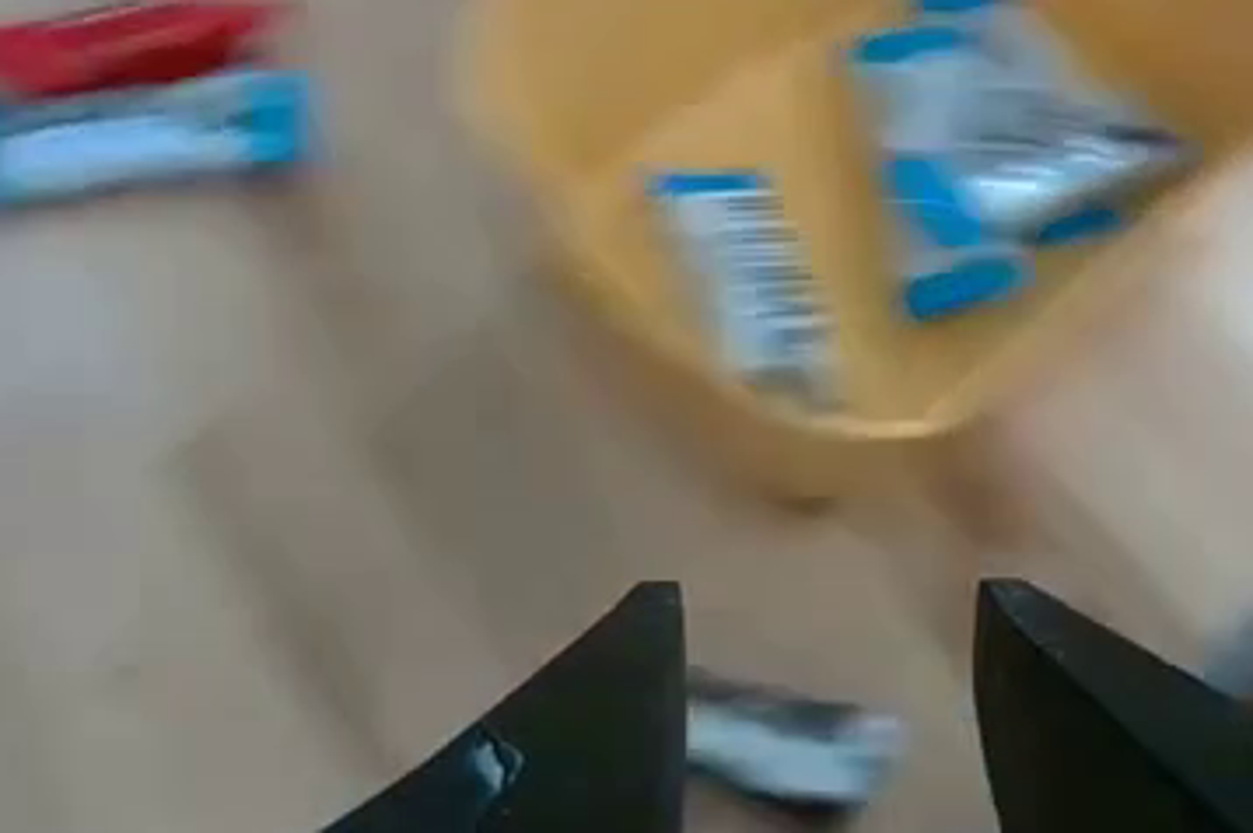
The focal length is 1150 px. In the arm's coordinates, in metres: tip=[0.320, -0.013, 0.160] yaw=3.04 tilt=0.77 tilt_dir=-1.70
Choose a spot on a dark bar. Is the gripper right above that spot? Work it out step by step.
Dark bar: pixel (775, 743)
Going straight down, the gripper lands at: (770, 821)
Gap right in the picture ≈ 0.000 m
Gap up in the picture ≈ 0.015 m
Picture right, in the arm's axes = (cos(yaw), sin(yaw)) = (cos(3.04), sin(3.04)) = (-0.995, 0.101)
Picture up, in the arm's axes = (-sin(yaw), cos(yaw)) = (-0.101, -0.995)
Move = gap right × picture right + gap up × picture up = 0.000 × (-0.995, 0.101) + 0.015 × (-0.101, -0.995) = (-0.002, -0.015) m
New position = tip + move = (0.320, -0.013) + (-0.002, -0.015) = (0.318, -0.028) m
Length of the move = √((-0.002)² + (-0.015)²) = 0.015 m
Lined up (within 0.02 m)? 0.015 < 0.02, so yes
